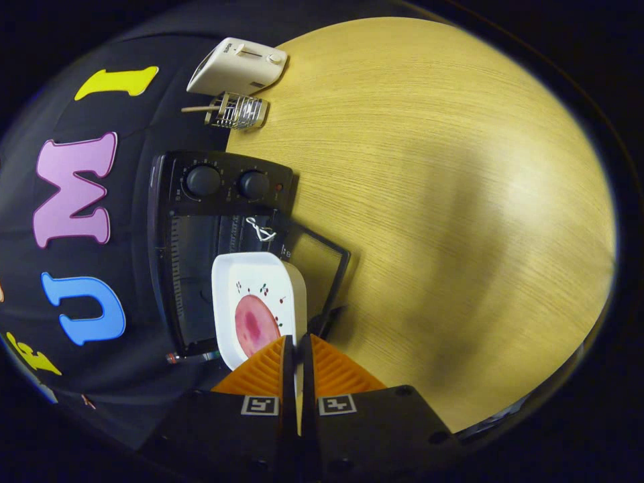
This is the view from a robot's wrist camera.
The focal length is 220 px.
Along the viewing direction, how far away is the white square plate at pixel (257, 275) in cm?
17.8 centimeters.

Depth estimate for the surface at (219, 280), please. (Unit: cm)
21.1 centimeters.

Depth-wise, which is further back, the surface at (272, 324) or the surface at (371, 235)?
The surface at (371, 235).

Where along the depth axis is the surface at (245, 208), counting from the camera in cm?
24.8 centimeters.

